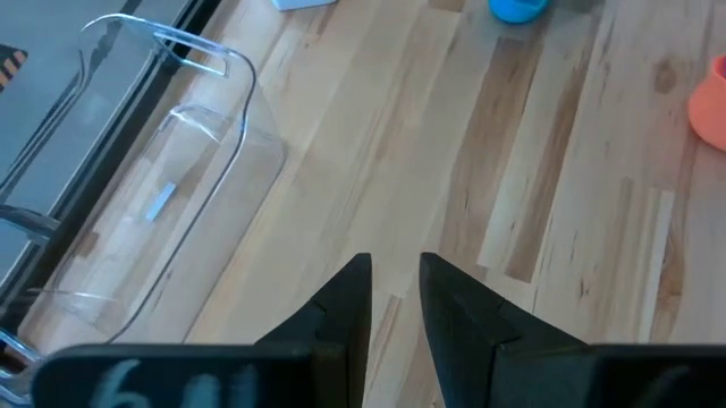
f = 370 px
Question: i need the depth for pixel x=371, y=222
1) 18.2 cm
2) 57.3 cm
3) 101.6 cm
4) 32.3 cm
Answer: 4

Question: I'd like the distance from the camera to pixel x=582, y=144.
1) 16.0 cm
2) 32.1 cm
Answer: 2

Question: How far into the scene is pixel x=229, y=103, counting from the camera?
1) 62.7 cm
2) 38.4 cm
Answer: 2

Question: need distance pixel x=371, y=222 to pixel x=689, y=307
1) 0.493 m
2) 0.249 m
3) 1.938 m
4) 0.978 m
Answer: 2

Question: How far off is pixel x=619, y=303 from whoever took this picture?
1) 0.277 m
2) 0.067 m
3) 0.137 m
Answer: 1

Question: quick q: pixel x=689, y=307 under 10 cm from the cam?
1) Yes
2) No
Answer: 2

